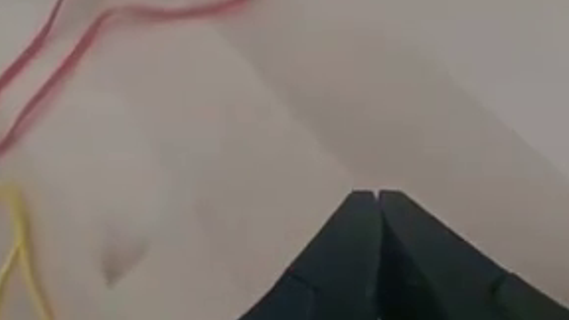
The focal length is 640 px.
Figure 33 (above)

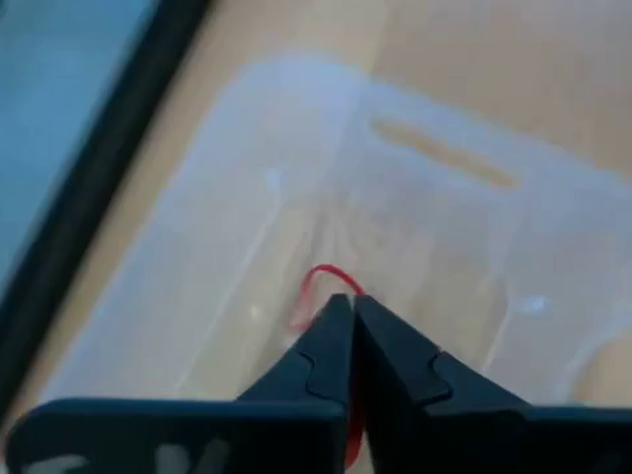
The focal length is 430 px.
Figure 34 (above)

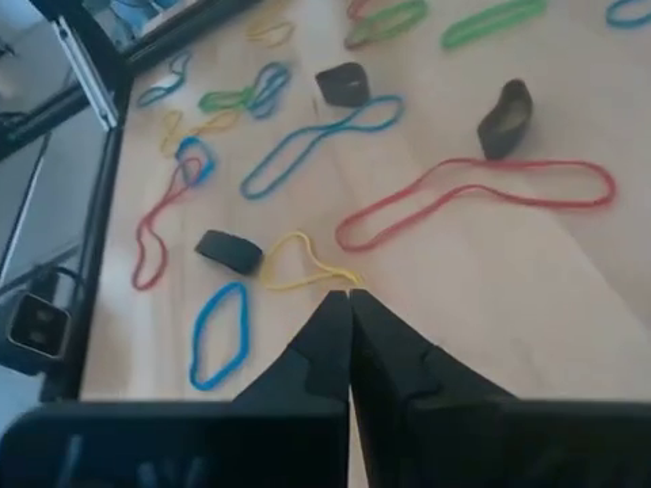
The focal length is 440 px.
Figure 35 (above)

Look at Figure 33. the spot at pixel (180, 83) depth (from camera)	0.251 metres.
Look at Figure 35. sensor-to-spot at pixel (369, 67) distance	0.383 metres.
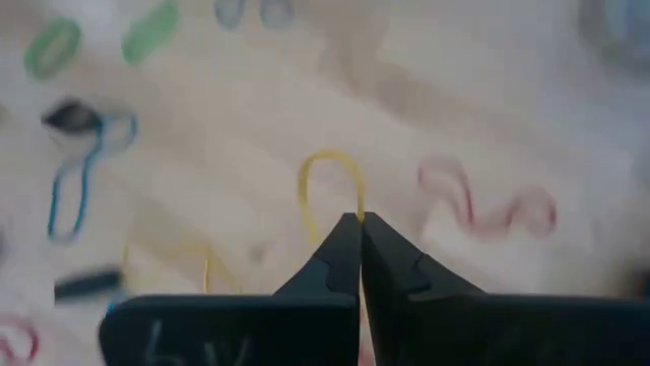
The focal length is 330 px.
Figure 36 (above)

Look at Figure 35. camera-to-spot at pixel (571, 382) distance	0.188 metres.
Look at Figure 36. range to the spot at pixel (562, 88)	0.314 metres.
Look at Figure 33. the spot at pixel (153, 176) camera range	0.245 metres.
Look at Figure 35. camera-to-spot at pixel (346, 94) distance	0.354 metres.
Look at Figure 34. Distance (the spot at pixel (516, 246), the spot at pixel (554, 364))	0.052 metres.
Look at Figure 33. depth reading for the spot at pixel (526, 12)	0.204 metres.
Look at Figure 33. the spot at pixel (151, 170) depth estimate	0.247 metres.
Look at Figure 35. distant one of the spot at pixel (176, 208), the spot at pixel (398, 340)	The spot at pixel (176, 208).
